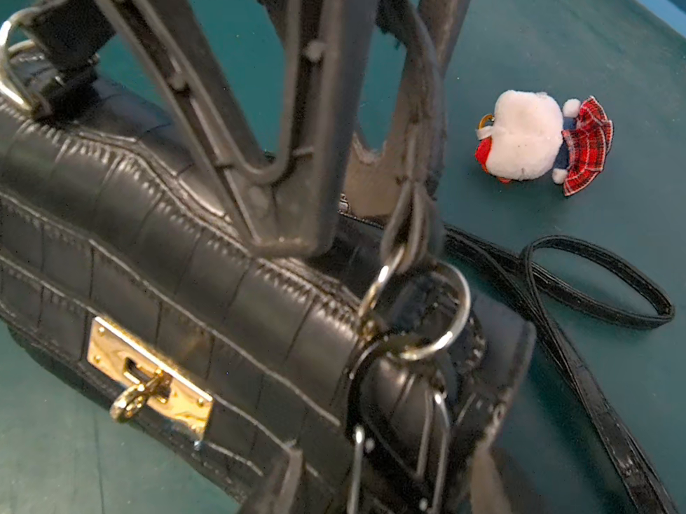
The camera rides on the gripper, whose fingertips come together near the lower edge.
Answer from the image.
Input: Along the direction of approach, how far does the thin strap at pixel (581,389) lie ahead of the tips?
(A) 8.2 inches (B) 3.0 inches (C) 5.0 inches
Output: (C)
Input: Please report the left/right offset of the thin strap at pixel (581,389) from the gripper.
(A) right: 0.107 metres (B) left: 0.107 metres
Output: (A)
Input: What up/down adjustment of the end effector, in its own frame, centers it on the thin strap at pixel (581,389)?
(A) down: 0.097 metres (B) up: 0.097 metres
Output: (A)
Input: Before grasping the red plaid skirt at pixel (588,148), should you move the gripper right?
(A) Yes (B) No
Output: (A)
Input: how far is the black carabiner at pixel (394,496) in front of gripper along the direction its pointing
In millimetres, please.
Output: 10 millimetres
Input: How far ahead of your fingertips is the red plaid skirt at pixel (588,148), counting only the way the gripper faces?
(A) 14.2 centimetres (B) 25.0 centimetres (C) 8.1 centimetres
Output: (B)
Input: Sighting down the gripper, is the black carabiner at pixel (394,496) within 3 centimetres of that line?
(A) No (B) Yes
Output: (B)
